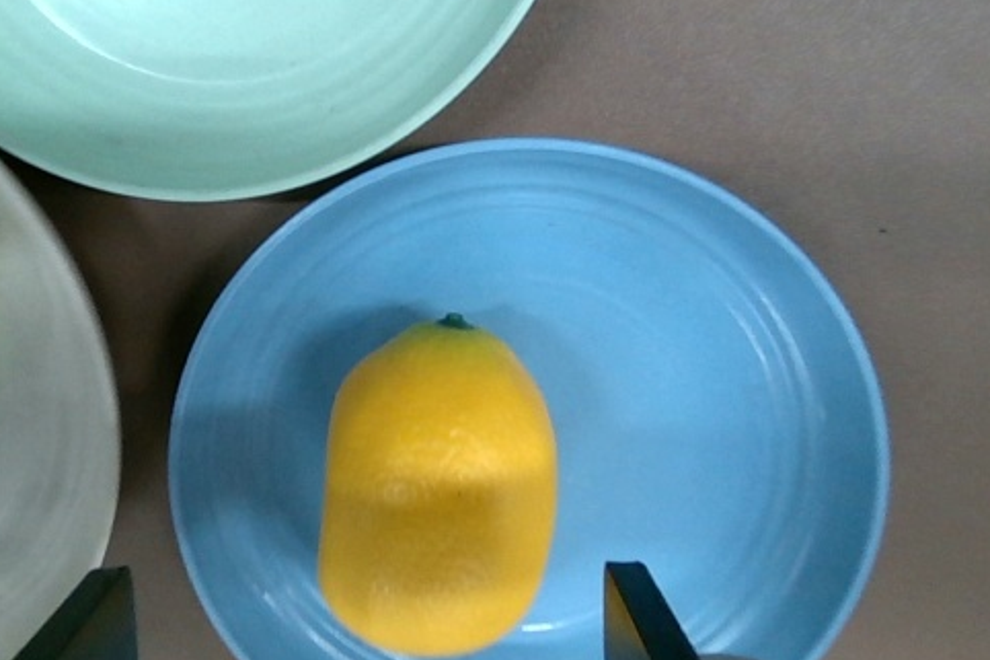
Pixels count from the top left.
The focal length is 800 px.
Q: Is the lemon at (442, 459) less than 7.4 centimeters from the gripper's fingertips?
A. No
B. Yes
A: B
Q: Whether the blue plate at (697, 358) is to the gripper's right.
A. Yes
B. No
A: A
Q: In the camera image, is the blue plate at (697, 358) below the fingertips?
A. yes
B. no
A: B
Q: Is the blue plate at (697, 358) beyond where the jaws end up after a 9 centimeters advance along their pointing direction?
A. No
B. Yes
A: A
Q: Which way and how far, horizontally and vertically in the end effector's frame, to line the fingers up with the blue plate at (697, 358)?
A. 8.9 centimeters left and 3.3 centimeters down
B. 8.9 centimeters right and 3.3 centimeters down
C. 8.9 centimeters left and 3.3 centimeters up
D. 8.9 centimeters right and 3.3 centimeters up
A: D
